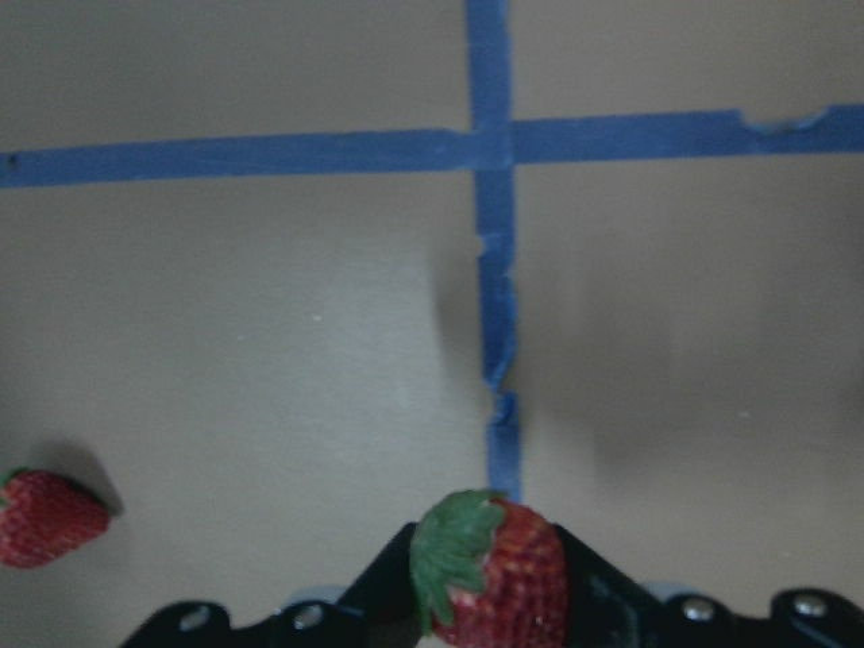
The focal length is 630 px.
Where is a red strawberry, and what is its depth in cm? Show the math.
Location: (488, 559)
Opposite edges: (411, 569), (566, 569)
Apparent size = 566 - 411 = 155 px
Real size ~ 3.1 cm
Depth = focal length * real size / apparent size = 630 * 3.1 / 155 = 12.6 cm
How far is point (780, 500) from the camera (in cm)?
15.9
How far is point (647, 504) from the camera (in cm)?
16.8
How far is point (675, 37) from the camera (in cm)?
13.2
